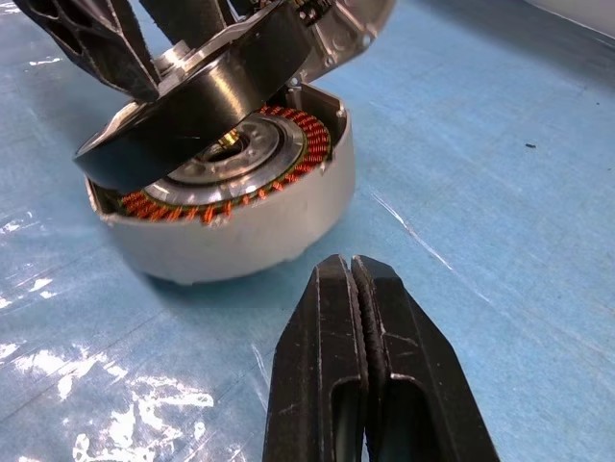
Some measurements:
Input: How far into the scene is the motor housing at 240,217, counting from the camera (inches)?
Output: ~4.7 inches
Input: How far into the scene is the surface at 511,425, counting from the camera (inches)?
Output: ~5.1 inches
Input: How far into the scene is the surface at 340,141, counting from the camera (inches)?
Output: ~5.5 inches
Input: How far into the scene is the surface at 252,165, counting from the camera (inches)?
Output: ~5.2 inches
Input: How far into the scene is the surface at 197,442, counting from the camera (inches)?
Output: ~4.6 inches
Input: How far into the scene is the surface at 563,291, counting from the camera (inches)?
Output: ~6.9 inches
